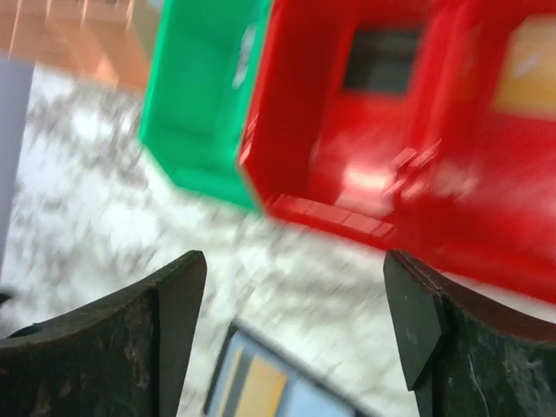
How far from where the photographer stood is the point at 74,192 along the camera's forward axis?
55.4cm

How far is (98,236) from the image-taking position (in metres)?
0.511

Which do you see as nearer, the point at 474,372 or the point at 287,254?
the point at 474,372

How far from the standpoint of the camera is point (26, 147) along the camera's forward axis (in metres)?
0.657

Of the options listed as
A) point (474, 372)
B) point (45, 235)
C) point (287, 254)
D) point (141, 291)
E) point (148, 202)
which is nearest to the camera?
point (474, 372)

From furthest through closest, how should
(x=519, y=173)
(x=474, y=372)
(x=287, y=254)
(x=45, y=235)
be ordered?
(x=45, y=235), (x=287, y=254), (x=519, y=173), (x=474, y=372)

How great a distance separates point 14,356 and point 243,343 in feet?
0.982

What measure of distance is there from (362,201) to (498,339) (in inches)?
9.06

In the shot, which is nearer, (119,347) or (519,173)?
(119,347)

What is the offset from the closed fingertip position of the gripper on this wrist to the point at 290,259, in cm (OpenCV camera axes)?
(0.4, 2.5, 17.7)

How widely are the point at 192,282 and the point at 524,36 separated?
246 mm

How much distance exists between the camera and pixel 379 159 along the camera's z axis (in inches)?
10.98

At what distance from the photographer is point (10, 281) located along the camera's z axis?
2.181ft

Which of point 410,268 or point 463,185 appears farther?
point 463,185

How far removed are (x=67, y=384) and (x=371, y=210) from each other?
24.2 centimetres

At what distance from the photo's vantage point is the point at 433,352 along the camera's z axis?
87 mm

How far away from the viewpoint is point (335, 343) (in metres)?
0.295

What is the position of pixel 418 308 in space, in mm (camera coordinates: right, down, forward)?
(39, 28, 100)

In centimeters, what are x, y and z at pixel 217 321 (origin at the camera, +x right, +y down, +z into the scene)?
(-5.8, 11.0, 37.4)

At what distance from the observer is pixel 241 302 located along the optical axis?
35.7cm

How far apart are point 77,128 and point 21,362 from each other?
579 millimetres

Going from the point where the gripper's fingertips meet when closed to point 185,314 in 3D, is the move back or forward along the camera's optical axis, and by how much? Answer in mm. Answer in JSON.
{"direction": "back", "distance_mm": 27}

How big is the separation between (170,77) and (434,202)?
0.248 metres

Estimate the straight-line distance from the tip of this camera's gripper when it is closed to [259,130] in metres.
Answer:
0.131

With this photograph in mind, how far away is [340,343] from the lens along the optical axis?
0.293 meters

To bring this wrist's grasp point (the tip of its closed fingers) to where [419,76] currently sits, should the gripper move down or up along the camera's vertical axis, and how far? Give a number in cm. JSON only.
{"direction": "up", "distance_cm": 8.7}

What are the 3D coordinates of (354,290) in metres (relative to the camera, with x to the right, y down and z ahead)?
(0.059, 0.064, 0.288)
